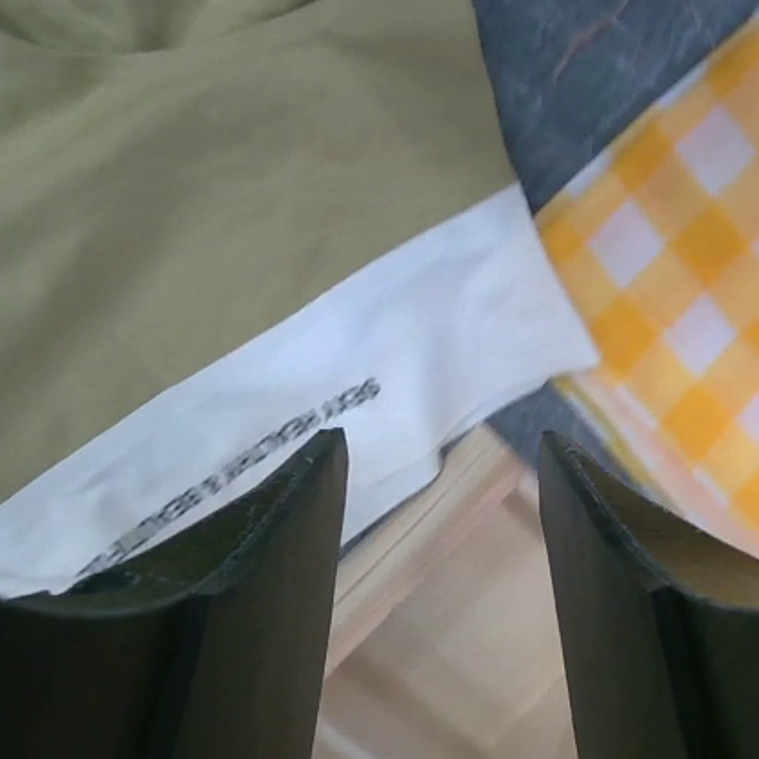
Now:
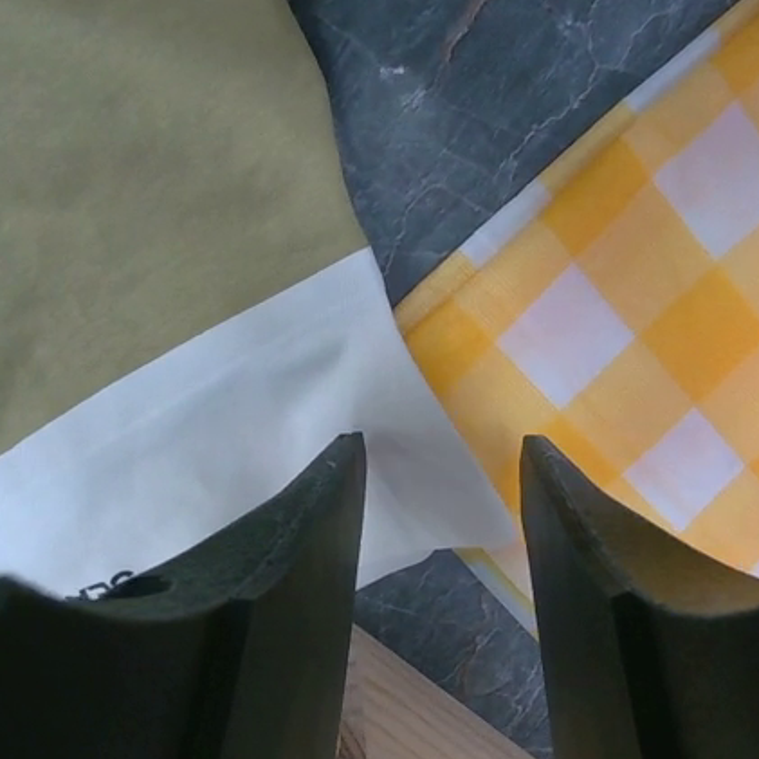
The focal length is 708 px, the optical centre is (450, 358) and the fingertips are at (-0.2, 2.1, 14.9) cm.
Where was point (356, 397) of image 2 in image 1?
[506, 276]
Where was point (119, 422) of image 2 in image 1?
[374, 286]
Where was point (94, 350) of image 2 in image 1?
[361, 244]
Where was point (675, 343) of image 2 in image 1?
[689, 248]
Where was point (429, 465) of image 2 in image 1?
[546, 319]
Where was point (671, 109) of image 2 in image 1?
[682, 107]
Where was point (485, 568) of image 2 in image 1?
[577, 397]
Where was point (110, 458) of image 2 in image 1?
[369, 306]
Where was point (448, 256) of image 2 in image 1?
[558, 192]
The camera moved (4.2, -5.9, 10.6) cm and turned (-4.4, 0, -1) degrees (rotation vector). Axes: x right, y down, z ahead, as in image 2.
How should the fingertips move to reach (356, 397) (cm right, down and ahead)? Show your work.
Same point in image 1: (506, 276)
Lens distortion: small
Corrected for the turn = (506, 276) rotated by (4.4, 0, 1) degrees = (509, 221)
Disparity in y = 221 - 397 = -176 px
Pixels from centre = 221 - 358 = -137 px
Depth = (focal length * move down - pixels from centre * move ahead) / disparity = (708 * (-5.9) - (-137) * 10.6) / (-176) = (-4177.2 - (-1452.2)) / (-176) = -2725 / (-176) = 15.5 cm
Right of the camera = (x - centre x) * depth / focal length = (356 - 450) * 15.5 / 708 = -2.1 cm
Down from the camera = (y - centre y) * depth / focal length = (397 - 358) * 15.5 / 708 = 0.9 cm
From the fingertips = (right, down, depth) - fingertips = (-2.1, 0.9, 15.5) - (-0.2, 2.1, 14.9) = (-1.9, -1.2, 0.6) cm
Between the fingers? maybe
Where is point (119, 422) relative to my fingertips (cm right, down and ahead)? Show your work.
Same point in image 1: (374, 286)
Lens distortion: small
Corrected for the turn = (374, 286) rotated by (4.4, 0, 1) degrees = (375, 229)
Disparity in x = 375 - 119 = 256 px
Pixels from centre = 375 - 450 = -75 px
Depth = (focal length * move right - pixels from centre * move ahead) / disparity = (708 * 4.2 - (-75) * 10.6) / 256 = (2973.6 - (-795)) / 256 = 3768.6 / 256 = 14.7 cm
Right of the camera = (x - centre x) * depth / focal length = (119 - 450) * 14.7 / 708 = -6.9 cm
Down from the camera = (y - centre y) * depth / focal length = (422 - 358) * 14.7 / 708 = 1.3 cm
From the fingertips = (right, down, depth) - fingertips = (-6.9, 1.3, 14.7) - (-0.2, 2.1, 14.9) = (-6.7, -0.8, -0.2) cm
Between the fingers? no
